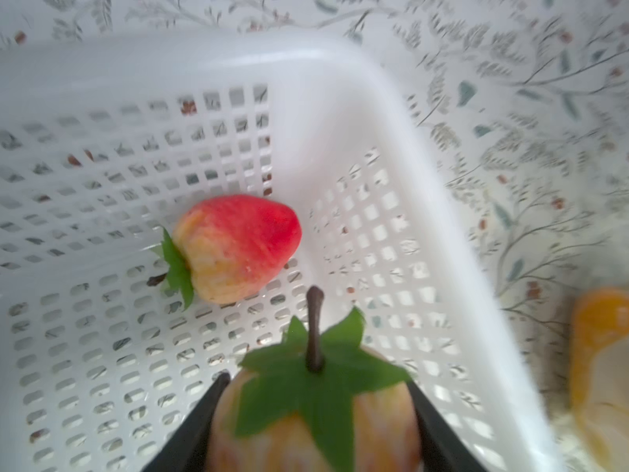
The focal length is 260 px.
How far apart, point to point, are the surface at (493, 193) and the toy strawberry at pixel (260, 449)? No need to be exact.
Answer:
about 27 cm
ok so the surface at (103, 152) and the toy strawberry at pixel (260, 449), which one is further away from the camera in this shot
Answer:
the surface at (103, 152)
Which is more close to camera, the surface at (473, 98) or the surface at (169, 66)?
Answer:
the surface at (169, 66)
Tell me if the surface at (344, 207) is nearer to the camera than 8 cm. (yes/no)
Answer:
no
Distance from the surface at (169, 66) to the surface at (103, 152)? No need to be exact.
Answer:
about 5 cm
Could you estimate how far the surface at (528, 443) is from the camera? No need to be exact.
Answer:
about 9 cm
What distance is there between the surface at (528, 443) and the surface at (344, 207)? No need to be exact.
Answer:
about 12 cm
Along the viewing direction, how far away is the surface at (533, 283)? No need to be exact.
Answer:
about 24 cm
